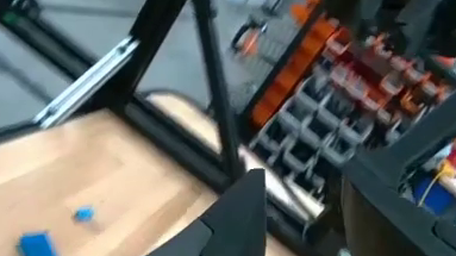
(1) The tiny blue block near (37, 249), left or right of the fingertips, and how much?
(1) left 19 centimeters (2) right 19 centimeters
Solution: (1) left 19 centimeters
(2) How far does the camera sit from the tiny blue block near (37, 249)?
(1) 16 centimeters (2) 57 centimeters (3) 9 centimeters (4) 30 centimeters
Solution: (4) 30 centimeters
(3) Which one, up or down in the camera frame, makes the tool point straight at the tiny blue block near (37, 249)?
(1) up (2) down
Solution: (2) down
